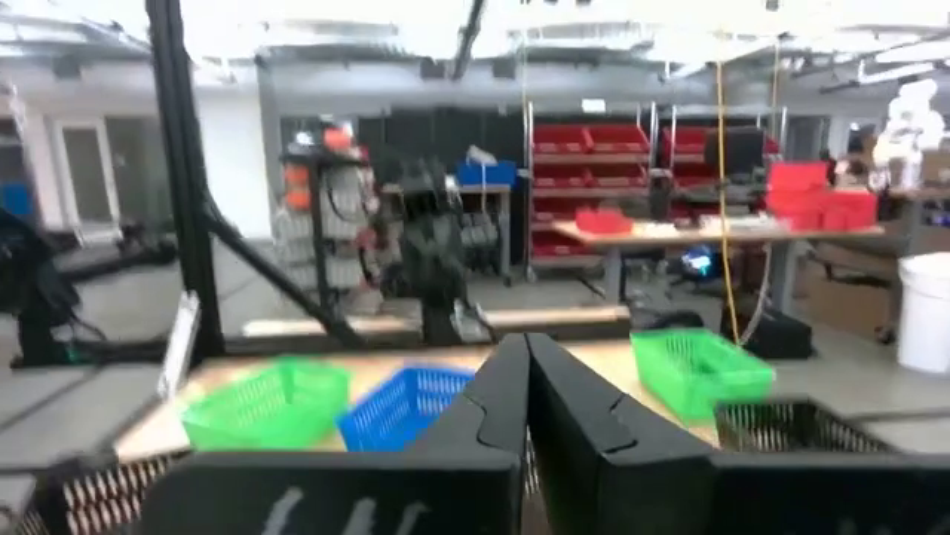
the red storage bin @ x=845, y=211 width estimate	21.2 centimeters
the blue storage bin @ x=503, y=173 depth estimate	459.0 centimeters
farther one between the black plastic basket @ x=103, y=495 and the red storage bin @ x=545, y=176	The red storage bin
